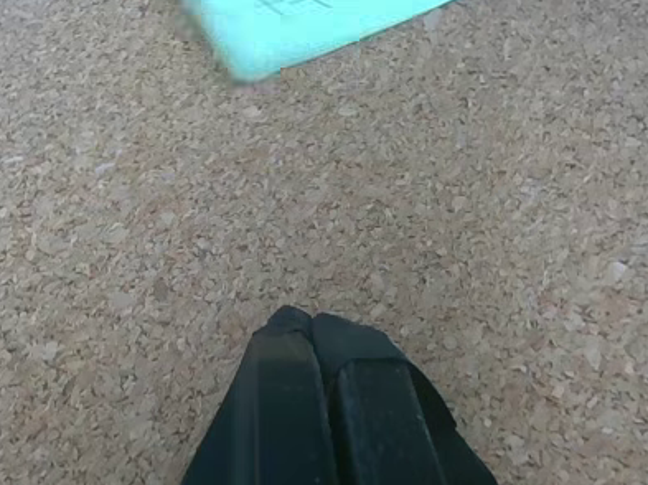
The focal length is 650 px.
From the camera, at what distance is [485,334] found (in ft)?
0.347

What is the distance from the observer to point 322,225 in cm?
11.7

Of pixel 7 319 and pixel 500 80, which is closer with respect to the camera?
pixel 7 319

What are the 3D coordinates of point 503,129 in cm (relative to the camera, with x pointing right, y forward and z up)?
(3.4, 13.0, 2.1)

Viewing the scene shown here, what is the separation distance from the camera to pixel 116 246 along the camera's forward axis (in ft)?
0.374

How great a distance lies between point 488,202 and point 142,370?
0.067 metres

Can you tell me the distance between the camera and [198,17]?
0.148 meters

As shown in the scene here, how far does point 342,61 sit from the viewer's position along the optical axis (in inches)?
5.52

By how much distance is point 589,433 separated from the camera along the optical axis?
9.7cm

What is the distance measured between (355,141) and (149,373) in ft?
0.194

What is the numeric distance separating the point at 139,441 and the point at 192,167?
0.053m

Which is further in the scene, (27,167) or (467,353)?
(27,167)

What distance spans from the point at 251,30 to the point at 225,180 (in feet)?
0.135

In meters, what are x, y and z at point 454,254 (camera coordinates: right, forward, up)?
(0.022, 0.114, -0.002)

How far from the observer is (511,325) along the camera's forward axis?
0.350 feet

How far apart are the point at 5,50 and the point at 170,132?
0.049m

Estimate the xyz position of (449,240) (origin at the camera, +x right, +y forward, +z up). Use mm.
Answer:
(21, 116, 0)

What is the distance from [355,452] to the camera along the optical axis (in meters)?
0.062

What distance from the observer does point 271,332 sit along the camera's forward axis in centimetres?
9.6

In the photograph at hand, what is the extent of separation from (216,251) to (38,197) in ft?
0.123

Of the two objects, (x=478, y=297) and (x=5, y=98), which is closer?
(x=478, y=297)
